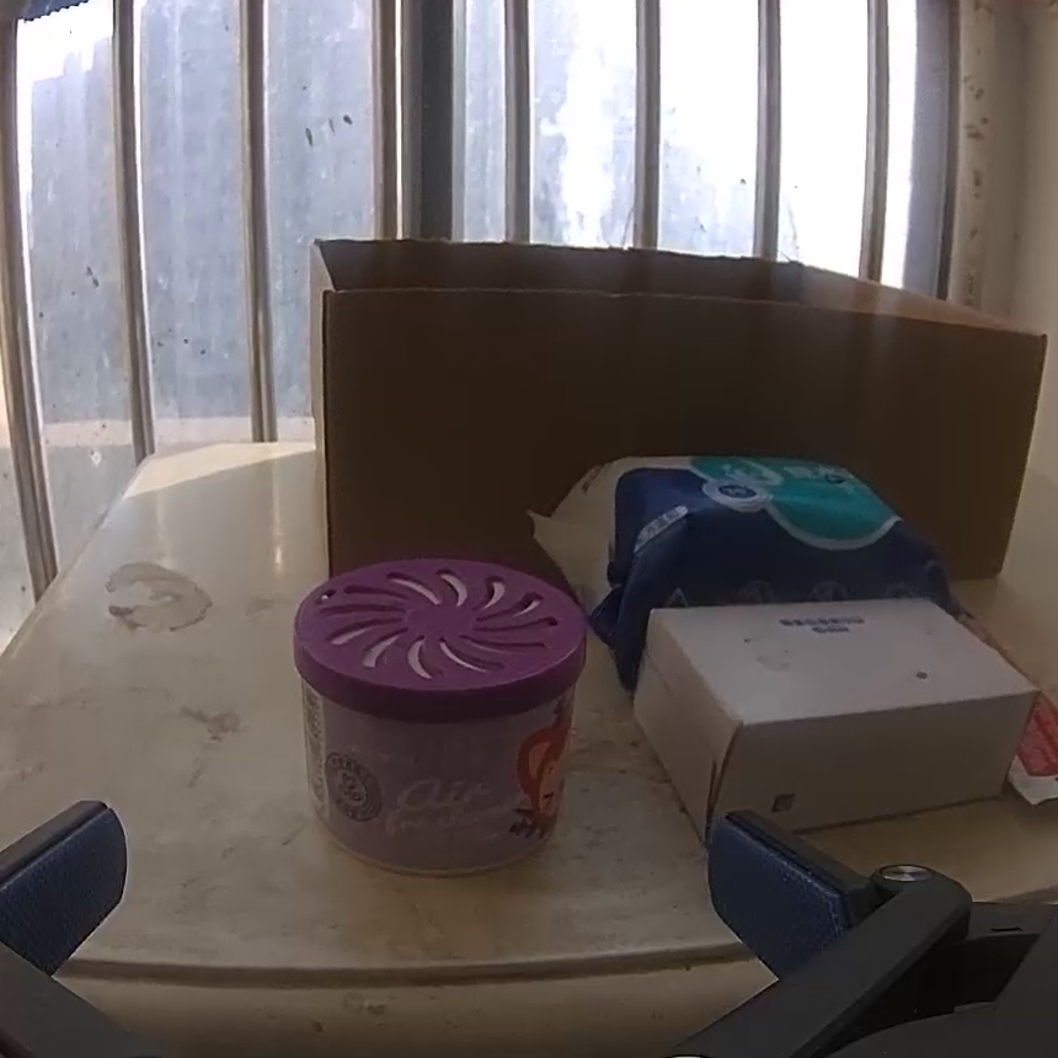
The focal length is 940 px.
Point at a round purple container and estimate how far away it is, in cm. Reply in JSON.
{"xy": [438, 674], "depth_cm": 18.8}
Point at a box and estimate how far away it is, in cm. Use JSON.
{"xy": [815, 714], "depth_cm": 19.7}
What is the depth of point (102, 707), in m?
0.261
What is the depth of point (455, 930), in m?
0.186
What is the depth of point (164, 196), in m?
0.769
